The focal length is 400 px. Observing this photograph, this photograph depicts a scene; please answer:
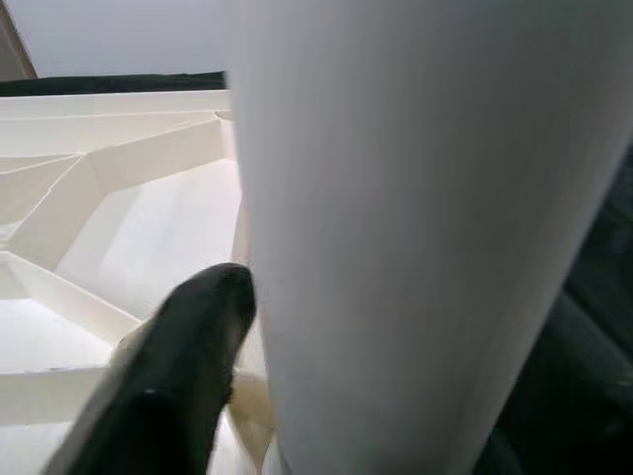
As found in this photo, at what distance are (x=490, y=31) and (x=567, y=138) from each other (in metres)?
0.015

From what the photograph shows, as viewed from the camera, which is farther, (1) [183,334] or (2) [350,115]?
(1) [183,334]

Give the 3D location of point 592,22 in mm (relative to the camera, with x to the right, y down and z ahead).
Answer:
(27, -20, 38)

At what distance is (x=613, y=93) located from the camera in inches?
1.69

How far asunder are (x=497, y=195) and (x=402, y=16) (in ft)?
0.073

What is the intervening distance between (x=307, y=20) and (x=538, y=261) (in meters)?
0.042

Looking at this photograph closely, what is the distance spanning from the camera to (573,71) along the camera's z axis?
40 mm

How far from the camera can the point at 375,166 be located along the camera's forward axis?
47 millimetres

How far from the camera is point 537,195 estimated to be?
47 mm

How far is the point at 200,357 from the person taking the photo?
0.065m

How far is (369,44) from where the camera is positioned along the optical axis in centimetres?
4.1

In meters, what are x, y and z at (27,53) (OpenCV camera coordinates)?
(-0.378, -0.233, 0.522)

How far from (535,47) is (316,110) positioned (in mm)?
23

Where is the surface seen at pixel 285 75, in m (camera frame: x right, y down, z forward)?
(-0.004, -0.019, 0.048)

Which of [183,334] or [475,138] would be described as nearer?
[475,138]

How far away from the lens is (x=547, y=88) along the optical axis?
4.1cm

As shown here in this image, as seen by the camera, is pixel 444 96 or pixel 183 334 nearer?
pixel 444 96

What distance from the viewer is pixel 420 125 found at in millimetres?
43

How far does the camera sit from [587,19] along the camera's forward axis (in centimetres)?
3.8
